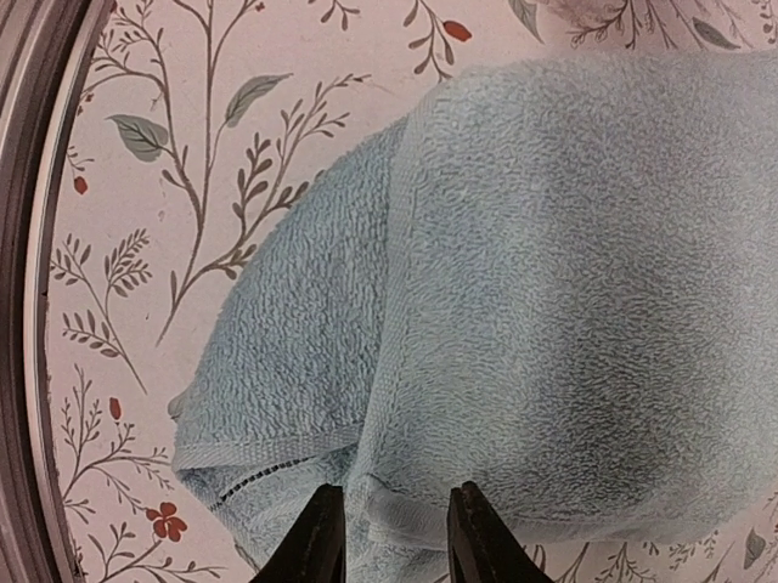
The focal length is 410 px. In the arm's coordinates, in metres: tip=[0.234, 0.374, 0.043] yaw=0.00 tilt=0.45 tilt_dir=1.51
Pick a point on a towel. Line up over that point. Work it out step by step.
Towel: pixel (517, 298)
Where the gripper would land: (393, 469)
Offset right in the picture ≈ 0.033 m
Offset up in the picture ≈ 0.050 m
Picture right, in the arm's axes = (cos(yaw), sin(yaw)) = (cos(0.00), sin(0.00)) = (1.000, 0.000)
Picture up, in the arm's axes = (-sin(yaw), cos(yaw)) = (0.000, 1.000)
Move = offset right * picture right + offset up * picture up = 0.033 * (1.000, 0.000) + 0.050 * (0.000, 1.000) = (0.033, 0.050) m
New position = tip + move = (0.234, 0.374) + (0.033, 0.050) = (0.267, 0.424) m
Distance to move = sqrt(0.033^2 + 0.050^2) = 0.060 m
Already lined up (within 0.02 m)? 0.060 >= 0.02, so no
